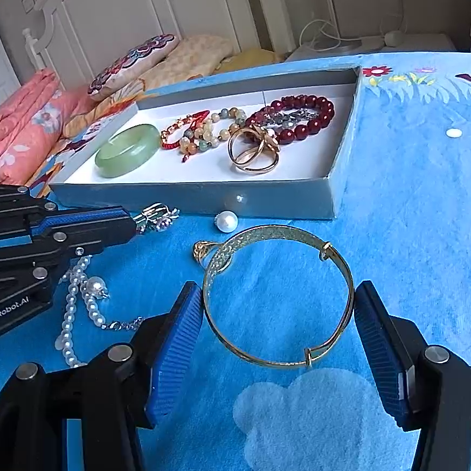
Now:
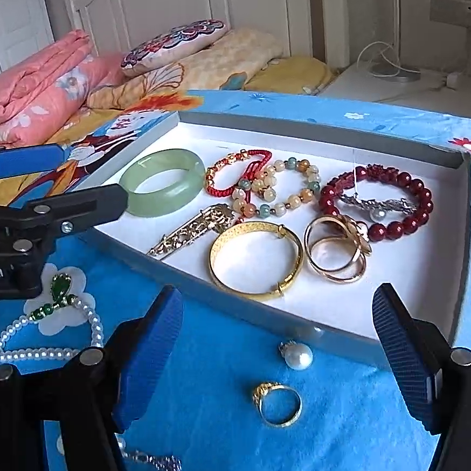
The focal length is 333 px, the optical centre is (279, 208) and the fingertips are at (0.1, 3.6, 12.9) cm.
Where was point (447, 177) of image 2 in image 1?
[348, 90]
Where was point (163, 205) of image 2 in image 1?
[128, 161]
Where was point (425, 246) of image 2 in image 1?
[327, 137]
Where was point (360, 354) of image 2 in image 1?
[277, 212]
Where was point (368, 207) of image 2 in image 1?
[278, 122]
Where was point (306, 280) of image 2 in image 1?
[232, 176]
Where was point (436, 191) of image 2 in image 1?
[339, 102]
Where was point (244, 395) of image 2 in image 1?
[190, 259]
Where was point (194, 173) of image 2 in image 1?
[151, 135]
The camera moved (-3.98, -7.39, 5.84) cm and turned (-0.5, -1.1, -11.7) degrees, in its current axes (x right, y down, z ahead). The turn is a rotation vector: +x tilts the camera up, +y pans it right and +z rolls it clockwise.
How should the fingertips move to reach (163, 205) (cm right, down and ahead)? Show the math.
In image 1: (128, 161)
Lens distortion: too large to triangulate
Depth by eye ~ 24.6 cm
Right of the camera ~ -9.0 cm
Down from the camera ~ -0.3 cm
From the fingertips = (right, down, depth) - fingertips = (-9.0, -0.3, 24.6) - (0.1, 3.6, 12.9) = (-9.1, -3.9, 11.7) cm
Between the fingers? no
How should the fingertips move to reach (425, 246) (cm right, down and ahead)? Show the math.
In image 1: (327, 137)
Lens distortion: noticeable, but triangulation still works here
Without the rotation = (327, 137) rotated by (0.5, 1.1, 11.7) degrees = (347, 146)
Disparity in y = 146 - 246 = -100 px
Pixels from centre = 146 - 208 = -62 px
Depth = (focal length * move down - pixels from centre * move ahead) / disparity = (333 * (-7.39) - (-62) * 5.84) / (-100) = (-2460.87 - (-362.08)) / (-100) = -2098.79 / (-100) = 21.0 cm
Right of the camera ~ 9.9 cm
Down from the camera ~ 2.5 cm
From the fingertips = (right, down, depth) - fingertips = (9.9, 2.5, 21.0) - (0.1, 3.6, 12.9) = (9.8, -1.1, 8.1) cm
Between the fingers? no
